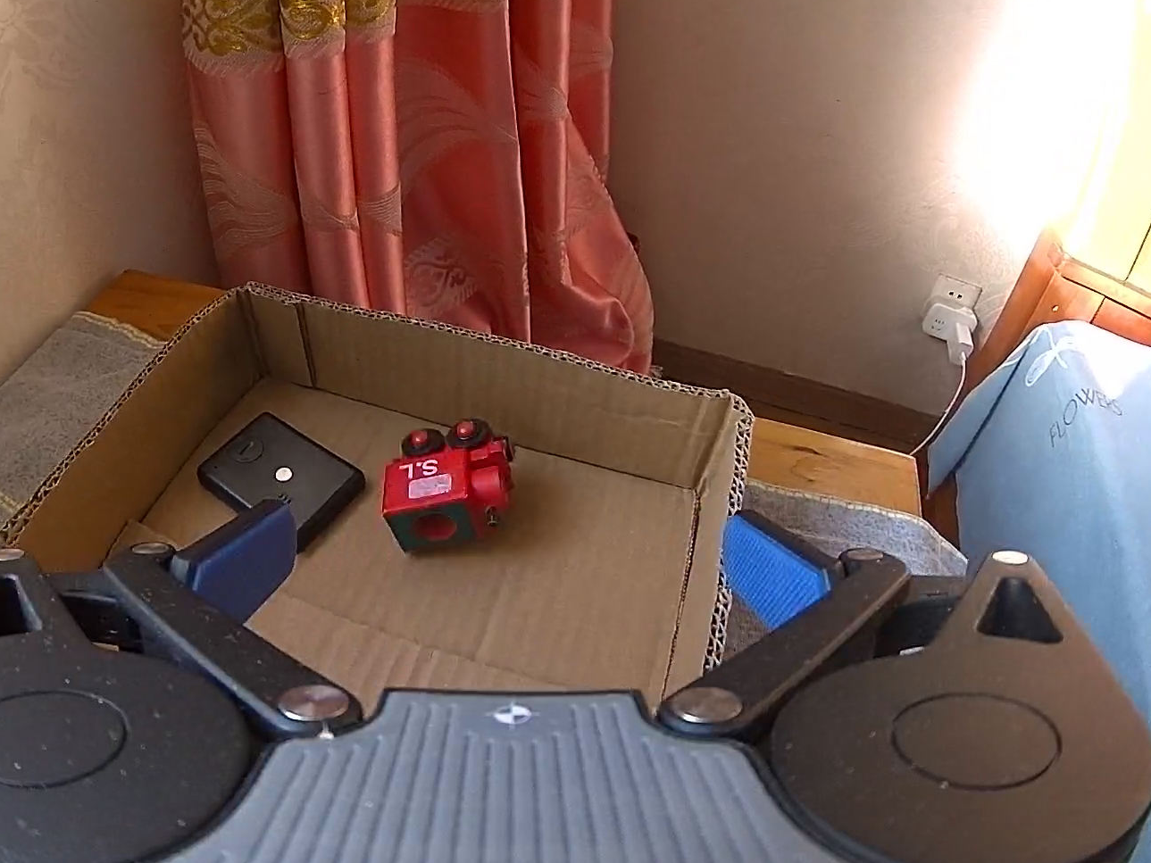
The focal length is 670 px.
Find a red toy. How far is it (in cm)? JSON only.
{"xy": [446, 492], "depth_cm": 26.4}
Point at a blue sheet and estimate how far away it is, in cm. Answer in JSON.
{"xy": [1067, 452], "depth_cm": 54.6}
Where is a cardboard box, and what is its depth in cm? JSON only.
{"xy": [596, 580], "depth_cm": 27.1}
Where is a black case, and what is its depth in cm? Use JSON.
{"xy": [322, 484], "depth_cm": 28.8}
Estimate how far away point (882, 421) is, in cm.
106.3
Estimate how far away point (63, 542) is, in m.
0.224
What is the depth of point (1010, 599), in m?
0.069
